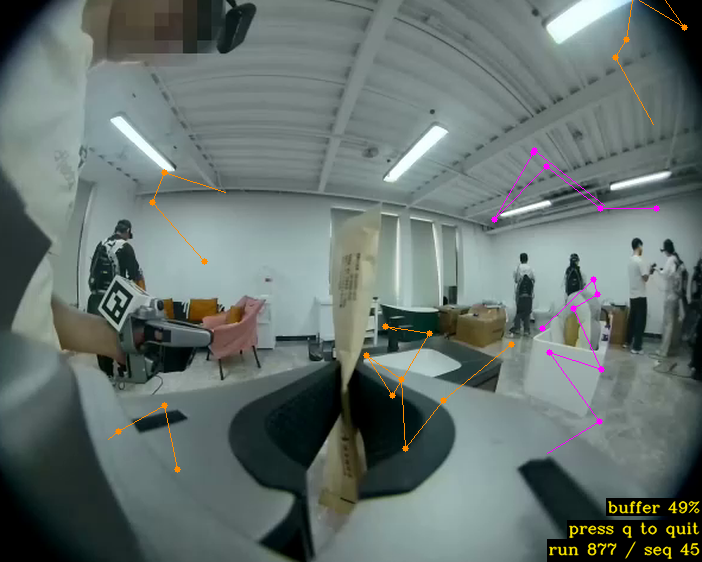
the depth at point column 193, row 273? roughly 255 centimetres
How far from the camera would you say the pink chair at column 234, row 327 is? roughly 180 centimetres
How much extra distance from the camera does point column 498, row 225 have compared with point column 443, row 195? roughly 78 centimetres
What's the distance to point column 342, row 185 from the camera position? roughly 310 centimetres
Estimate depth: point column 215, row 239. roughly 268 centimetres
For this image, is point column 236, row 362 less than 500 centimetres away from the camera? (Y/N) Y
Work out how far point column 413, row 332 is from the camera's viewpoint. roughly 317 centimetres
